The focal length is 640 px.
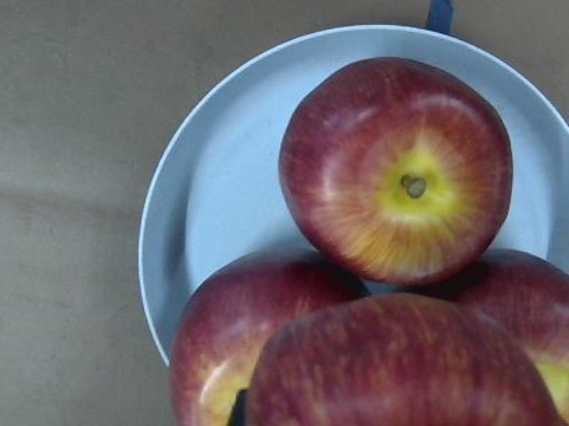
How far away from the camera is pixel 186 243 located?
268 millimetres

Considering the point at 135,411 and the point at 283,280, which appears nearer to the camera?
the point at 283,280

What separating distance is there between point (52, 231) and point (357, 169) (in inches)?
5.78

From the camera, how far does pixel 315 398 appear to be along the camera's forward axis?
5.10 inches

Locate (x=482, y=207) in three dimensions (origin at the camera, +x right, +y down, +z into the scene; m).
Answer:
(0.060, -0.002, 0.190)

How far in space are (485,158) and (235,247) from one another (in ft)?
0.385

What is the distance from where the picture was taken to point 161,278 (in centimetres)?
26.4

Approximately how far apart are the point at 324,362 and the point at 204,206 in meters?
0.139

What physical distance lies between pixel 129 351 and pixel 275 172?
3.98 inches

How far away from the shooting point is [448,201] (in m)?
0.188

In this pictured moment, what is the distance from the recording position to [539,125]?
0.797 feet

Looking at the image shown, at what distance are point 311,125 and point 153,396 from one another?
155mm

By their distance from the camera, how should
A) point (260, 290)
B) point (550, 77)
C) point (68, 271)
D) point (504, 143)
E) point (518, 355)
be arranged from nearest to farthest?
point (518, 355)
point (504, 143)
point (260, 290)
point (550, 77)
point (68, 271)

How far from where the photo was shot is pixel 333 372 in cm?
13.2

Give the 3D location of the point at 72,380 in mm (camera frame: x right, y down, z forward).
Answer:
(-90, 72, 289)

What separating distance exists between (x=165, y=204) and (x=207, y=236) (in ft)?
0.072

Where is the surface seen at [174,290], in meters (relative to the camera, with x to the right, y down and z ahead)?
(-0.044, 0.031, 0.268)

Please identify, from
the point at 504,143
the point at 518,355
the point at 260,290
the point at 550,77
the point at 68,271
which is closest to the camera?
the point at 518,355

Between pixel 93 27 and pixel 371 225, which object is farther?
pixel 93 27

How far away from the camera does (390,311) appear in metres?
0.145

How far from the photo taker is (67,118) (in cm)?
26.6

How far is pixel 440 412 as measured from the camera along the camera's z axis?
124 millimetres

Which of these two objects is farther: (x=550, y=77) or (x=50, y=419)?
(x=50, y=419)
